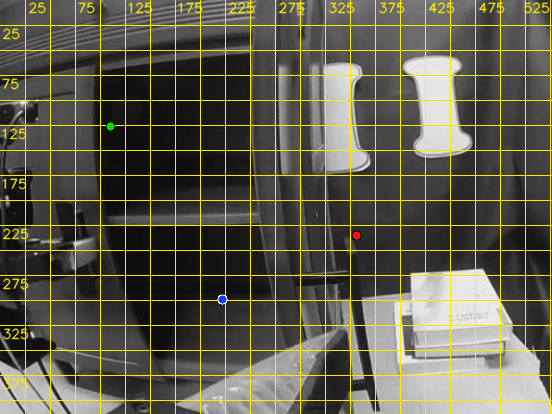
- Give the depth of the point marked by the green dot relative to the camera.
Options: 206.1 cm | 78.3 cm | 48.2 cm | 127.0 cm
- 78.3 cm
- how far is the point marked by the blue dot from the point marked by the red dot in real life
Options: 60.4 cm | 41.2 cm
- 41.2 cm
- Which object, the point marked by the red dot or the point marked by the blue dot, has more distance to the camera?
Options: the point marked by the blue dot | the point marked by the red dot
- the point marked by the red dot
